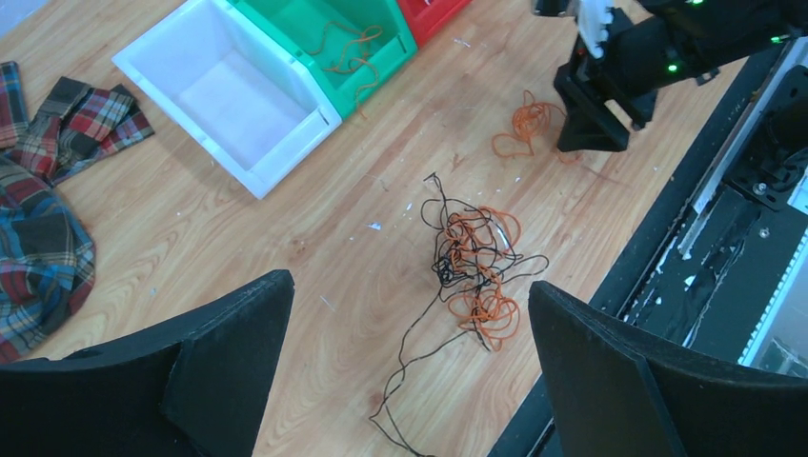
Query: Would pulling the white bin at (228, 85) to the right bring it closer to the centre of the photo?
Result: yes
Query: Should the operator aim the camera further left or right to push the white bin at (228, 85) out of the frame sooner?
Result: right
